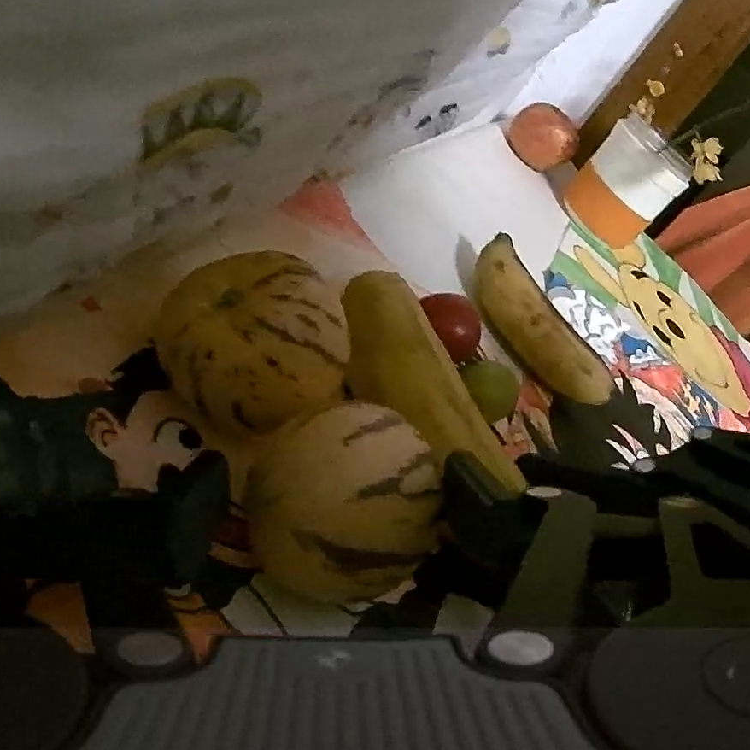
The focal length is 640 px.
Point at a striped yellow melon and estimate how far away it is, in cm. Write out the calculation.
Position in the image: (250, 337)
Endpoints: (170, 376), (340, 304)
Size in the image = √((340 − 170)² + (376 − 304)²) = 185 px
True size ≈ 5.0 cm
Distance = focal length × true size / size in the image = 640 × 5.0 / 185 = 17.3 cm
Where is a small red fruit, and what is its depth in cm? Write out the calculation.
Position in the image: (454, 318)
Endpoints: (439, 294), (475, 353)
Size in the image = √((475 − 439)² + (353 − 294)²) = 69 px
True size ≈ 2.8 cm
Distance = focal length × true size / size in the image = 640 × 2.8 / 69 = 26.0 cm
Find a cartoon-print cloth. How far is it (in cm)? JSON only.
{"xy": [3, 6], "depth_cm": 6.4}
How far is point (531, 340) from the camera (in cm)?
29.6
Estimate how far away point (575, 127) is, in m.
0.59
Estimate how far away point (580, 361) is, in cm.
28.7
